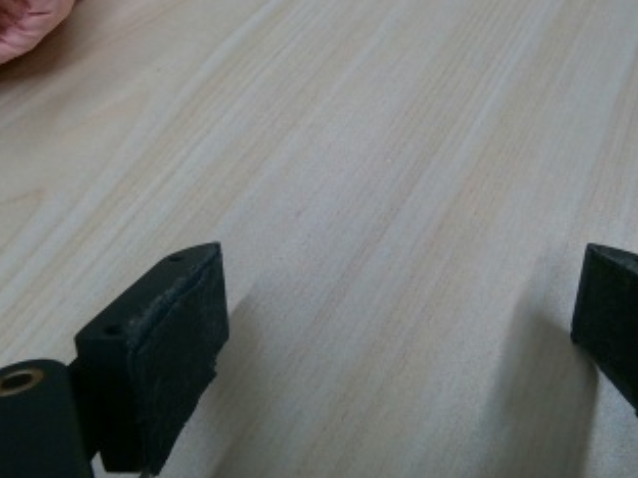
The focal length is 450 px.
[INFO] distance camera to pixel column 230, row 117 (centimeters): 14
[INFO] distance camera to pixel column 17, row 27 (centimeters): 13
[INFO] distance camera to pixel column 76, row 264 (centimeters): 12
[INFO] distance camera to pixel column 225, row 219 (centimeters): 12
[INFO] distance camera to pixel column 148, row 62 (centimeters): 15
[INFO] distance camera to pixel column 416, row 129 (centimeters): 13
